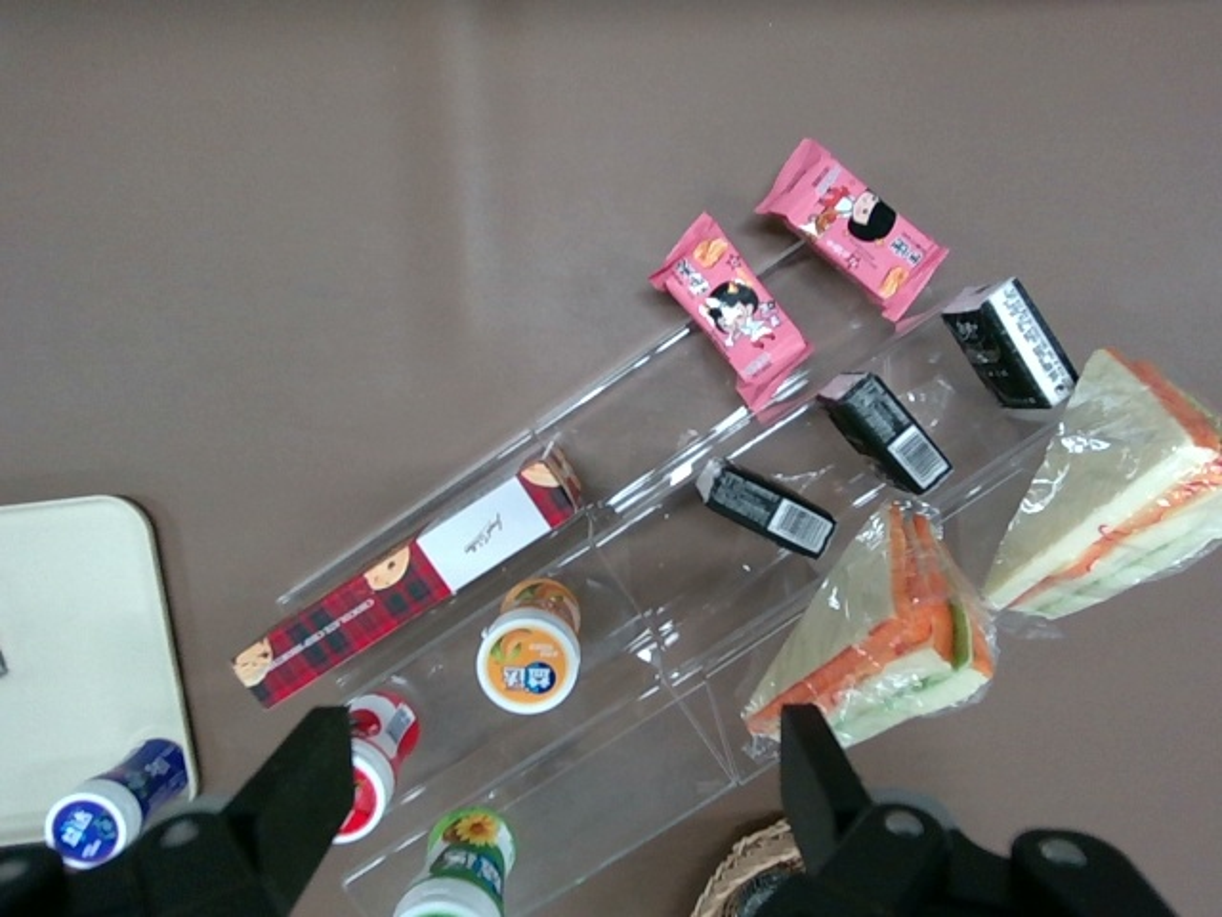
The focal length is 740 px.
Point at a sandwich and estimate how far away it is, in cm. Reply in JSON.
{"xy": [1121, 505], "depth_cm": 33.0}
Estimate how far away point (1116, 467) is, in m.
0.337
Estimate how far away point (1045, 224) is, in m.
0.538
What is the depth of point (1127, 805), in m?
0.583
